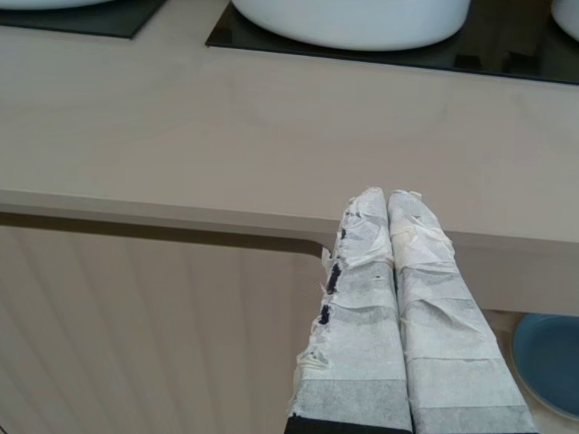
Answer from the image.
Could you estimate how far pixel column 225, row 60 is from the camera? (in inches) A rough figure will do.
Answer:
22 in.
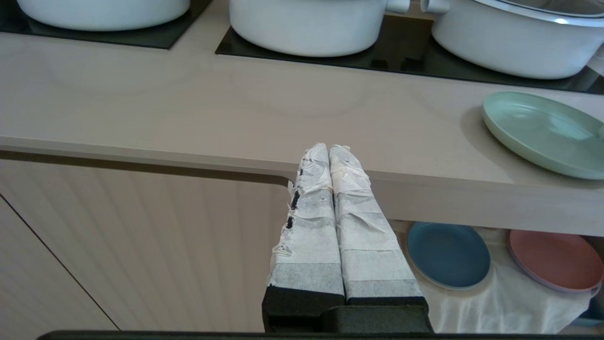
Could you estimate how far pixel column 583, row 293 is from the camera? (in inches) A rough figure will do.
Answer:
28 in.
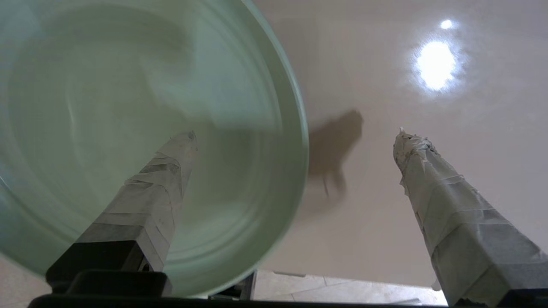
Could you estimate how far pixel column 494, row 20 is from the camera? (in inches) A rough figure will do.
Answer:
5 in.
